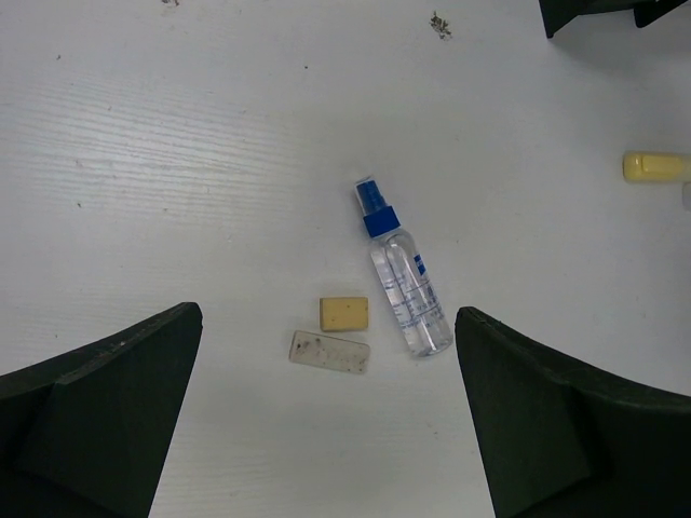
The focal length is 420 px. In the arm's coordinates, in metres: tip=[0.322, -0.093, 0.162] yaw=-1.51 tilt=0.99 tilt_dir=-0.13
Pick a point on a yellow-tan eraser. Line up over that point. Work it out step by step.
Yellow-tan eraser: at (341, 313)
Where the gripper would land: (275, 305)
Offset right in the picture: about 0.044 m
Offset up in the picture: about -0.005 m
Picture right, in the arm's axes = (cos(yaw), sin(yaw)) = (cos(-1.51), sin(-1.51)) = (0.061, -0.998)
Picture up, in the arm's axes = (-sin(yaw), cos(yaw)) = (0.998, 0.061)
Move = offset right * picture right + offset up * picture up = 0.044 * (0.061, -0.998) + (-0.005) * (0.998, 0.061) = (-0.002, -0.044) m
Goal = tip + move = (0.322, -0.093) + (-0.002, -0.044) = (0.320, -0.137) m
Distance to move = sqrt((-0.002)^2 + (-0.044)^2) = 0.044 m
Lined up already (within 0.02 m)? 0.044 >= 0.02, so no
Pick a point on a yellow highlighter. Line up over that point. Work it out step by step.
Yellow highlighter: at (641, 166)
Where the gripper would land: (275, 305)
Offset right in the picture: about 0.305 m
Offset up in the picture: about 0.118 m
Picture right, in the arm's axes = (cos(yaw), sin(yaw)) = (cos(-1.51), sin(-1.51)) = (0.061, -0.998)
Picture up, in the arm's axes = (-sin(yaw), cos(yaw)) = (0.998, 0.061)
Move = offset right * picture right + offset up * picture up = 0.305 * (0.061, -0.998) + 0.118 * (0.998, 0.061) = (0.136, -0.297) m
Goal = tip + move = (0.322, -0.093) + (0.136, -0.297) = (0.458, -0.390) m
Distance to move = sqrt(0.136^2 + (-0.297)^2) = 0.327 m
Lined up already (within 0.02 m)? 0.327 >= 0.02, so no
